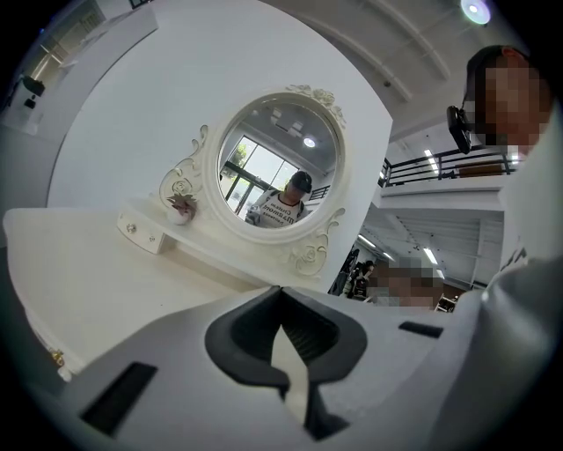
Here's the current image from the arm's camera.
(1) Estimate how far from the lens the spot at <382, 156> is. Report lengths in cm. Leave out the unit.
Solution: 61.3
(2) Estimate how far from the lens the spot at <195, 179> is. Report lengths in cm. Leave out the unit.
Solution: 37.8
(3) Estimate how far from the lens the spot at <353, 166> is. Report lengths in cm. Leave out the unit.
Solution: 51.3
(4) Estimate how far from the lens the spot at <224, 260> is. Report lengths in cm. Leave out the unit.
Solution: 31.8
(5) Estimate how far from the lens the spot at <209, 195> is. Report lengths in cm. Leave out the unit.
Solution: 38.7
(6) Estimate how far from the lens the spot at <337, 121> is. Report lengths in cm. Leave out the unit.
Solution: 46.6
